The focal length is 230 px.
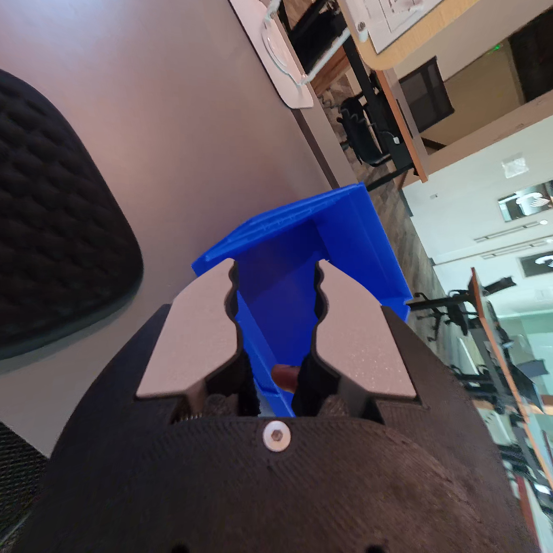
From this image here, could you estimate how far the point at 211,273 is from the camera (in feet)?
0.365

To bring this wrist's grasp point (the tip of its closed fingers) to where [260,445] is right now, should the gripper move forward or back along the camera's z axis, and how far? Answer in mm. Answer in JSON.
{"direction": "back", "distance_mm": 95}

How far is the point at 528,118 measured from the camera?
11.048 feet

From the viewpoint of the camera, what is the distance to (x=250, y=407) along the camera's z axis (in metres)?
0.223

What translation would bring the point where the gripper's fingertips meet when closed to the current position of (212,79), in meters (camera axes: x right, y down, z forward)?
(-0.090, -0.272, 0.186)

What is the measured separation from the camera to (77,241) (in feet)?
0.521

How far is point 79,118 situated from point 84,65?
60 millimetres

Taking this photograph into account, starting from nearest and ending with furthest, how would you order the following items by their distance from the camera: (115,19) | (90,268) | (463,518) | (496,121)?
(463,518) < (90,268) < (115,19) < (496,121)

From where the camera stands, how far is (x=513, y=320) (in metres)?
4.291

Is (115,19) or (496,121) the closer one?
(115,19)

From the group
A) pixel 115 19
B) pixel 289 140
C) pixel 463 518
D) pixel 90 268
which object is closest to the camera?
pixel 463 518

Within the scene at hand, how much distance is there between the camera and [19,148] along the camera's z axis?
149mm

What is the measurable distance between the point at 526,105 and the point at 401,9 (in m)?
5.852

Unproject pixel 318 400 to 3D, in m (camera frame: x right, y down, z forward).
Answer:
(0.018, 0.053, 0.099)

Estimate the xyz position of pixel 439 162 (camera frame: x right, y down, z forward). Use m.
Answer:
(2.860, -2.014, 4.081)

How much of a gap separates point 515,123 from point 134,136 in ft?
17.835

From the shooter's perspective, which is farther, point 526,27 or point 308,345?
point 526,27

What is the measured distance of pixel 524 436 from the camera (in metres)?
2.215

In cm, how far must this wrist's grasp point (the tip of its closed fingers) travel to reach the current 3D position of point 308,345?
21.8

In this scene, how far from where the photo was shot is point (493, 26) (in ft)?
14.040

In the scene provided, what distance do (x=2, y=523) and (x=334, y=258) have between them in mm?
449

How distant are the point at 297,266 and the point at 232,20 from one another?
45.0cm

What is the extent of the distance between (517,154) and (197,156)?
15.998 feet

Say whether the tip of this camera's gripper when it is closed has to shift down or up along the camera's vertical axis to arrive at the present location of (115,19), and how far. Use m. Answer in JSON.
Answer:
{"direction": "up", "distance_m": 0.264}

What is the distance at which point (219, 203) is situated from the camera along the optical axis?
0.282 metres

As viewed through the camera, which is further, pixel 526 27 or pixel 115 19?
pixel 526 27

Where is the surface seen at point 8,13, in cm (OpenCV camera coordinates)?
(-20.7, -20.3, 17.9)
